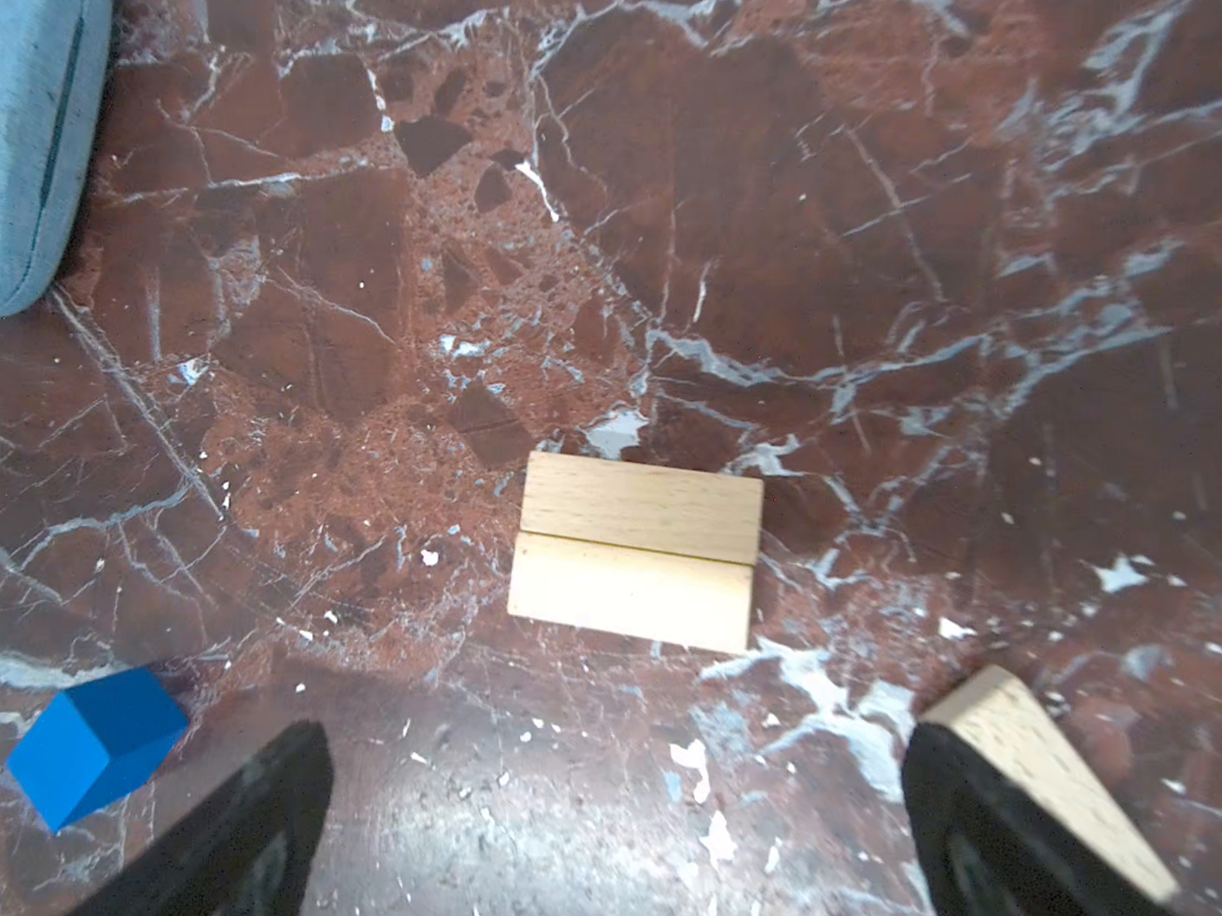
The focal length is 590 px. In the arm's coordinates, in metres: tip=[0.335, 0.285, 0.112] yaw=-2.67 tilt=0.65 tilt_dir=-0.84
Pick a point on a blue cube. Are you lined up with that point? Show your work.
Blue cube: at (96, 746)
Going straight down, the gripper lands at: (659, 641)
Offset right in the image ≈ -0.180 m
Offset up in the image ≈ -0.032 m
Image right, in the arm's axes = (cos(yaw), sin(yaw)) = (cos(-2.67), sin(-2.67)) = (-0.891, -0.454)
Image up, in the arm's axes = (-sin(yaw), cos(yaw)) = (0.454, -0.891)
Move = offset right × image right + offset up × image up = -0.180 × (-0.891, -0.454) + (-0.032) × (0.454, -0.891) = (0.146, 0.110) m
Goal = tip + move = (0.335, 0.285) + (0.146, 0.110) = (0.481, 0.395) m
Distance to move = √(0.146² + 0.110²) = 0.183 m
Lined up (within 0.02 m)? 0.183 ≥ 0.02, so no
